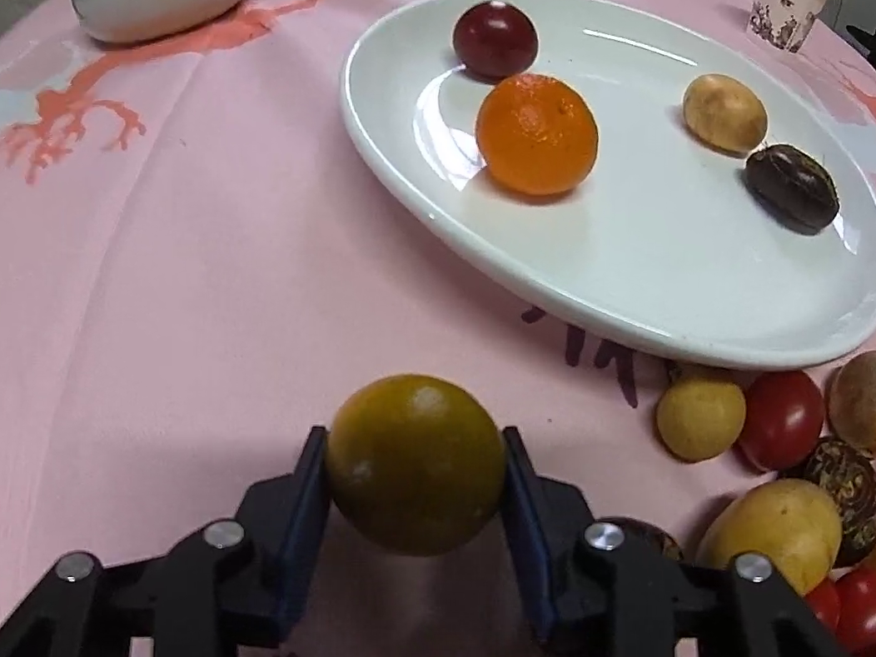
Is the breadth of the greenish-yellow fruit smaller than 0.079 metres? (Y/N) Y
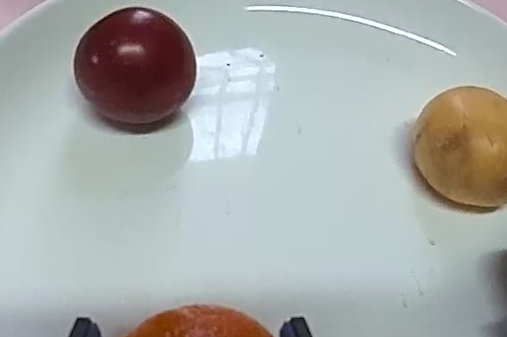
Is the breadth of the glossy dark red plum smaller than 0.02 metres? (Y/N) N
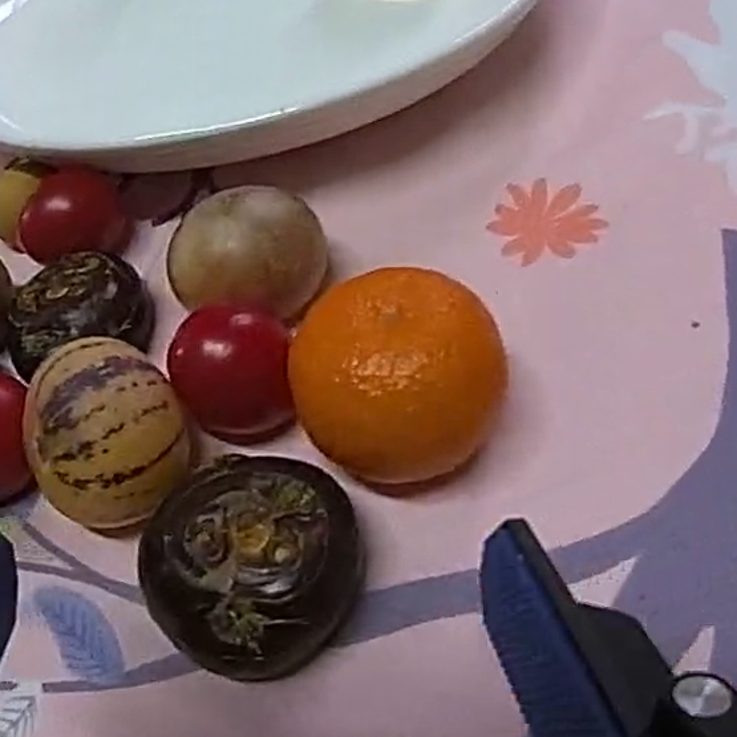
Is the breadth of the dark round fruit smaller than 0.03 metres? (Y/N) N
